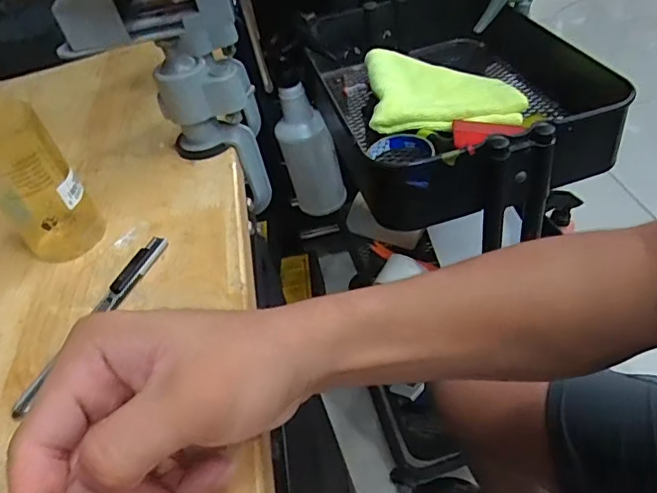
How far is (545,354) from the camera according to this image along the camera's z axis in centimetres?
30.3

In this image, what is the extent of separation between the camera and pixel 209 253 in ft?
1.193

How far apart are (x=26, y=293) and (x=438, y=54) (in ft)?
2.324

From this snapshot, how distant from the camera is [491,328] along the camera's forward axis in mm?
286

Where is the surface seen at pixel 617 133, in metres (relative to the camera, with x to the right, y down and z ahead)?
(0.303, -0.118, 0.539)

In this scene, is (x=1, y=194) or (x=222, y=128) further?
(x=222, y=128)

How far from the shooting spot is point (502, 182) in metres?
0.537

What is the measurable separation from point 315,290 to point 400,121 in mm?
738

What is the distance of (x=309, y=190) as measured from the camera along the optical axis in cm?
91.4

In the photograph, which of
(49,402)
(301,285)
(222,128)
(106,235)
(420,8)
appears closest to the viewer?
(49,402)

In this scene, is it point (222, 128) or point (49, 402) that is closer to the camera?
point (49, 402)

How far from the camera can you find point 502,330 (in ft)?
0.945

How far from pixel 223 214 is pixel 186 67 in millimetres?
119

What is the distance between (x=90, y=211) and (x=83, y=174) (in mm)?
76

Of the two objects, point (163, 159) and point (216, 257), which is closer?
point (216, 257)

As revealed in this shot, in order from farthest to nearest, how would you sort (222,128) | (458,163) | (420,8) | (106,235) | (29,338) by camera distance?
(420,8)
(458,163)
(222,128)
(106,235)
(29,338)

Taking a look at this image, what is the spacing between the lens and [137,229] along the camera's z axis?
396mm

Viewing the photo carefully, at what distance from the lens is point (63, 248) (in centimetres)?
39.4

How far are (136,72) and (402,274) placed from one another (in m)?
0.485

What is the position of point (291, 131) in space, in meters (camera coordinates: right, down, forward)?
(-0.055, -0.172, 0.800)

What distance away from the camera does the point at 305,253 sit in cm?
136.6

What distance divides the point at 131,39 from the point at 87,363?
0.871ft

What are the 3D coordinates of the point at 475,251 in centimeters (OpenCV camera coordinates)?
(22.6, 0.8, 80.7)
